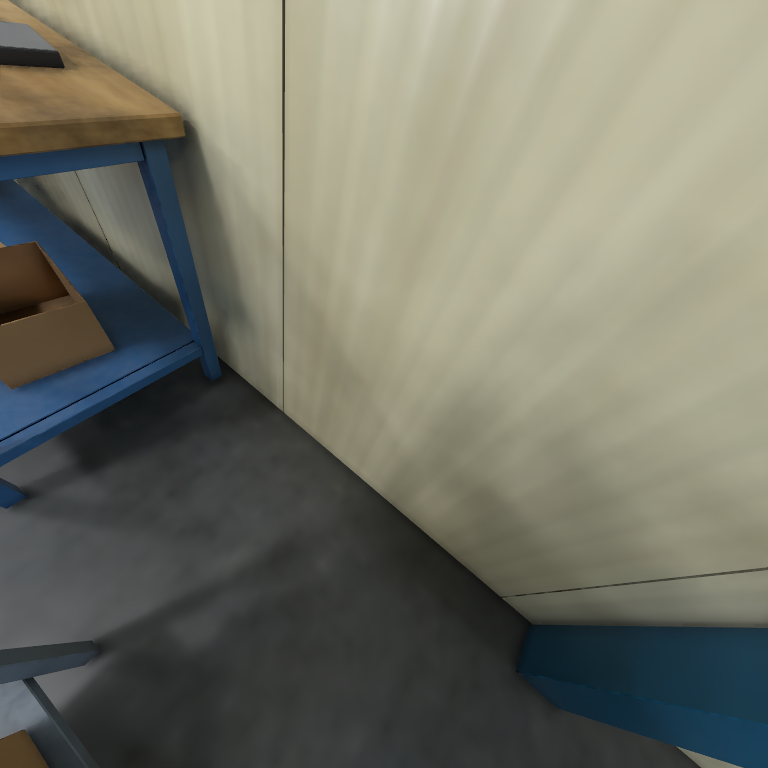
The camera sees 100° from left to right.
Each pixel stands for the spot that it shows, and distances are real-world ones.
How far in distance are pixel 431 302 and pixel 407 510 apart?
0.791 meters

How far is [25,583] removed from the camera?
0.805 m

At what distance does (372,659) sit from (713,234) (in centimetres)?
113.1

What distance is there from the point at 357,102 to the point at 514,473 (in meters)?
0.698

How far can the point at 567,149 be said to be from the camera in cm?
34.3

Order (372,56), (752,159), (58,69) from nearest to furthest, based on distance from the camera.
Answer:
(752,159), (372,56), (58,69)

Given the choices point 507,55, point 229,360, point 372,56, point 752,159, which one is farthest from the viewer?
point 229,360

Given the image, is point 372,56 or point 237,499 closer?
point 372,56

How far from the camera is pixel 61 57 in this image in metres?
0.631

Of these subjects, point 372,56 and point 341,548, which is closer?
point 372,56

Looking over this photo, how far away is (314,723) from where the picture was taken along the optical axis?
0.789m

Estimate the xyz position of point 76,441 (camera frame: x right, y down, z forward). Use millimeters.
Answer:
(-975, 182, 1017)

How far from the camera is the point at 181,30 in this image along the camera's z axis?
21.20 inches

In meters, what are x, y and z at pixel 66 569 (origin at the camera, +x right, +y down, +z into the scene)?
(-0.831, 0.485, 0.839)

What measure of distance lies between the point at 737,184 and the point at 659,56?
0.131 metres

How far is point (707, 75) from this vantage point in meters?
0.267

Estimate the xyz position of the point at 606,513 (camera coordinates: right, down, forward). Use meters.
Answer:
(0.413, 0.241, 0.596)

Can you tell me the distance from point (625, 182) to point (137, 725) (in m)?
1.320

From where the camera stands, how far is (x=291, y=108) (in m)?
0.502

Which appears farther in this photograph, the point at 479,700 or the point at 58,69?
the point at 479,700

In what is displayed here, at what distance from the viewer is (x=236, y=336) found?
1.106 meters

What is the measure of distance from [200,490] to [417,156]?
108.0 centimetres

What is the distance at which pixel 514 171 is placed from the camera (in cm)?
38.1
